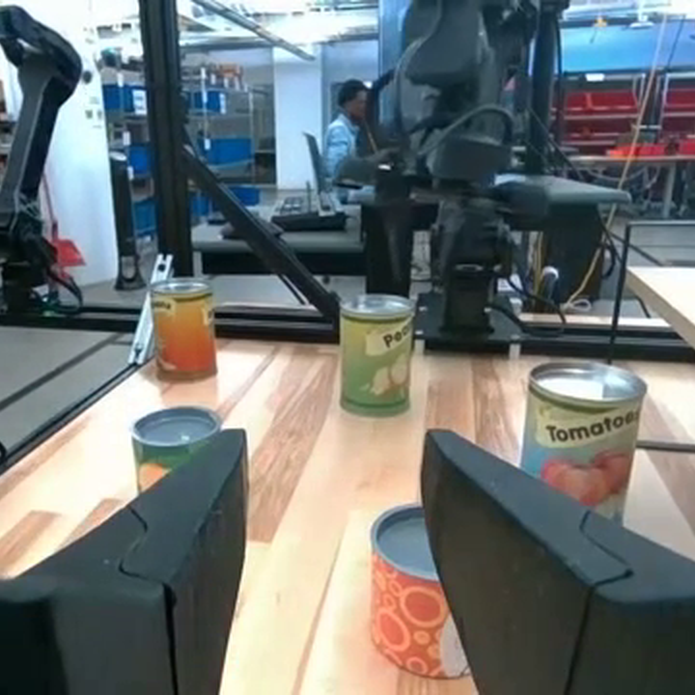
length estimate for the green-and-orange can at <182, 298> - 11 centimetres.
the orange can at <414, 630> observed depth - 30 centimetres.
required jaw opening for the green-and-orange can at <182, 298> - 6 centimetres.
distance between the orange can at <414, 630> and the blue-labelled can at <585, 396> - 17 centimetres.
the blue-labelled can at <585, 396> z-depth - 37 centimetres.
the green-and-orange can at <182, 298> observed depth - 65 centimetres.
